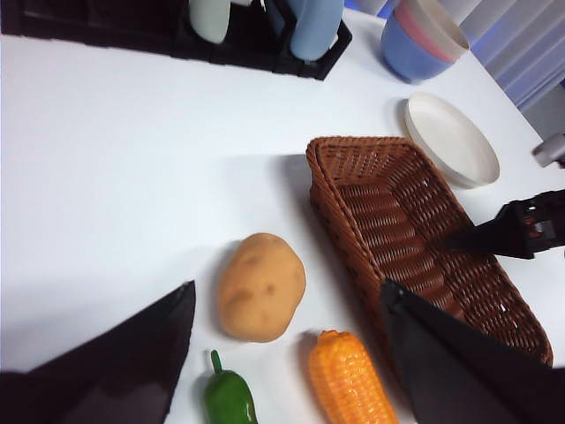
between the corn at pixel x=346, y=382 and the basket at pixel x=387, y=208, the one closer to the fingertips is the corn.
Which way the basket at pixel x=387, y=208 moves to reach the potato at pixel x=263, y=278, left or right in the image: left.
Against the basket at pixel x=387, y=208, in depth from the camera, the potato at pixel x=263, y=278 is closer.
